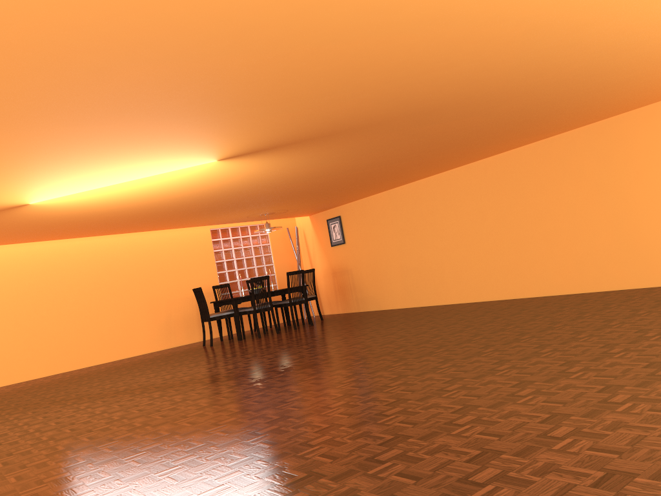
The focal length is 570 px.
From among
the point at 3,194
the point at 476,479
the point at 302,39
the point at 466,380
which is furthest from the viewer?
the point at 3,194

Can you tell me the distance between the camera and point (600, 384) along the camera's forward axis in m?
2.45

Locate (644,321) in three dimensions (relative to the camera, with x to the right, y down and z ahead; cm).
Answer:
(207, 48, 378)

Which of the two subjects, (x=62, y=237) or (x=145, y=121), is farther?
(x=62, y=237)

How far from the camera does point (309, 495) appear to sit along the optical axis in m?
1.78

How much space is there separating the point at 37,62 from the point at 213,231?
694 centimetres

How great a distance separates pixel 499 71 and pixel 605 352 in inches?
69.4

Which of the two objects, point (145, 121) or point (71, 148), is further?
point (71, 148)

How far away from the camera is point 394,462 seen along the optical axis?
6.36 feet

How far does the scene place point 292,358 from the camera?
4.99 meters

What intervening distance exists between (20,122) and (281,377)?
2312 millimetres

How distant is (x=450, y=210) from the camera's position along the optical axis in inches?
291

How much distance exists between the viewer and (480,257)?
23.3ft

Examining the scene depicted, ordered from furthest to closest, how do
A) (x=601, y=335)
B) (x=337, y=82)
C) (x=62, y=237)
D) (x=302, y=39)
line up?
(x=62, y=237) → (x=601, y=335) → (x=337, y=82) → (x=302, y=39)

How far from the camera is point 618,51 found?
3544 millimetres

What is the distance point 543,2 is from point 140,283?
7061 millimetres

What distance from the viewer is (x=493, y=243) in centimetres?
694

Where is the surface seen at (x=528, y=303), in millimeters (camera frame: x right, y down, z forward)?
(2081, 585, 6002)

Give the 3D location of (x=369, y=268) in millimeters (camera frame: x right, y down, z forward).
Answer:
(598, 311, 8763)

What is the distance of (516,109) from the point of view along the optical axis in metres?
4.62

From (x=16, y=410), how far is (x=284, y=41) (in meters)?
4.04

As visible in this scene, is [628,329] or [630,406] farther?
[628,329]

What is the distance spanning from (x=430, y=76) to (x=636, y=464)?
2.43 m
